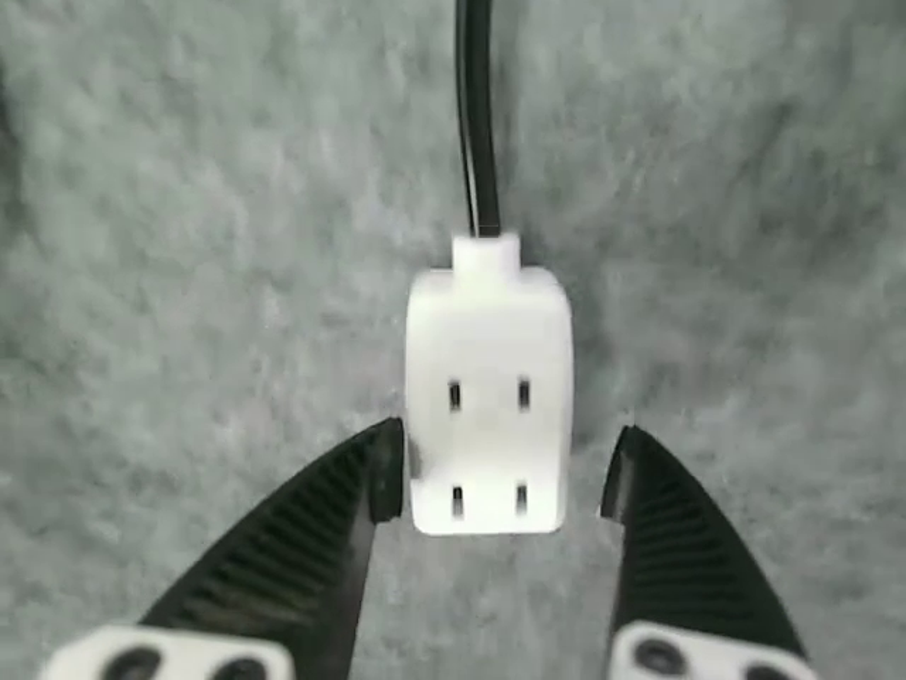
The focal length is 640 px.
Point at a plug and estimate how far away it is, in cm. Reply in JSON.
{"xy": [489, 322], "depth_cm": 10.6}
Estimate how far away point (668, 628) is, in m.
0.079
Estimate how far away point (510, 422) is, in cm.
11.1
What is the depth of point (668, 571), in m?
0.090
